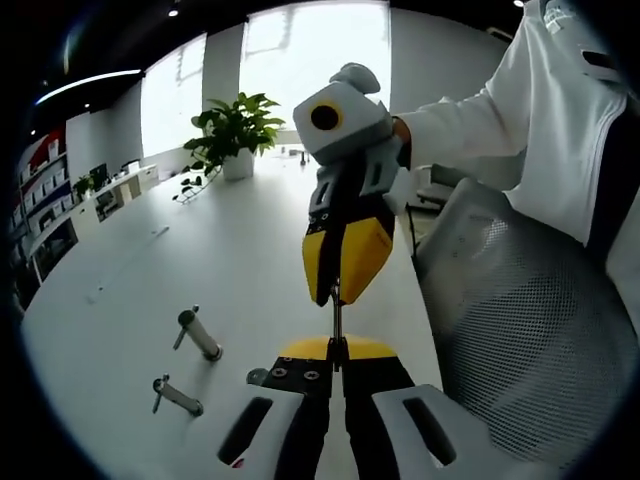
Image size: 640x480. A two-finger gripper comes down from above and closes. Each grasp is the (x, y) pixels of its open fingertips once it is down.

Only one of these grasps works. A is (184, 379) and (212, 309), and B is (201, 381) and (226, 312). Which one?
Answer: A

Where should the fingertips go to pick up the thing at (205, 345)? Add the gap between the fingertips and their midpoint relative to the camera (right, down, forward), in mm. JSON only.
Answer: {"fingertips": [[177, 334], [224, 340]], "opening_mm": 59, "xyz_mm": [-134, 93, 163]}

